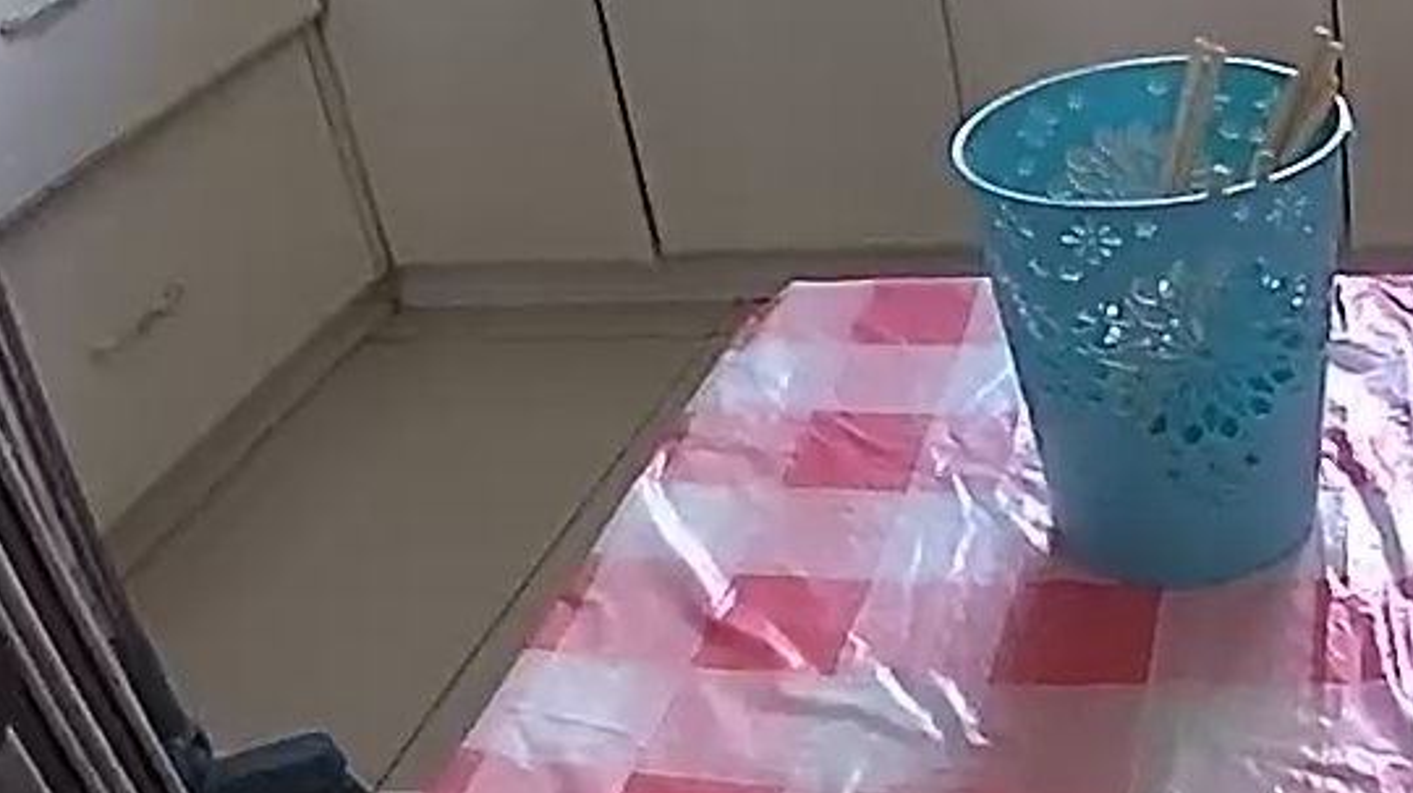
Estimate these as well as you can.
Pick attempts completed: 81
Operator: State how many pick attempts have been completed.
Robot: 81 pick attempts
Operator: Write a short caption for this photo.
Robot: Sticks in a blue container on a covered table
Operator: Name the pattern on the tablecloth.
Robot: Red and white checks
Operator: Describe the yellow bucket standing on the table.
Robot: The bucket on the table is blue, not yellow.
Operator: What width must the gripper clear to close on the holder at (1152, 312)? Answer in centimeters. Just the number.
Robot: 11.3
